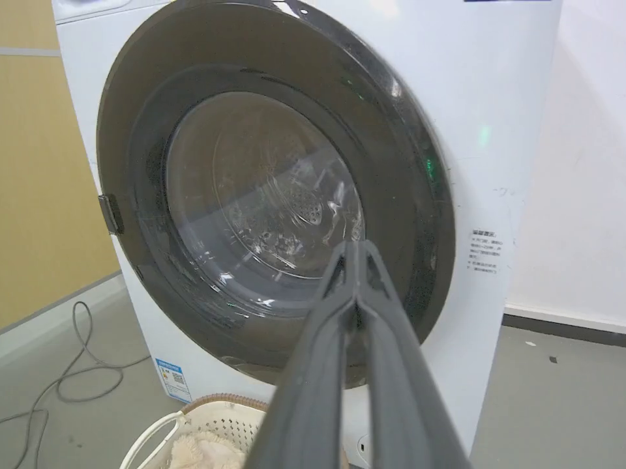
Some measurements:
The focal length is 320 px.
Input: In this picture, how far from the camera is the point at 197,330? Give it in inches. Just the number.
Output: 20.6
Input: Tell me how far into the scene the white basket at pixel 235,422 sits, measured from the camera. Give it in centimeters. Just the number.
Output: 56.4
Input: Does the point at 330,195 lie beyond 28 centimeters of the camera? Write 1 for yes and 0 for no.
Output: 1
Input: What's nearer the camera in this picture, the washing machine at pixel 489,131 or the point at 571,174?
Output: washing machine at pixel 489,131
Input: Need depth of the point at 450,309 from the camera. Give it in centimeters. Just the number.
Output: 35.1
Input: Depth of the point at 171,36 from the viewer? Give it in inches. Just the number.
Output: 12.7
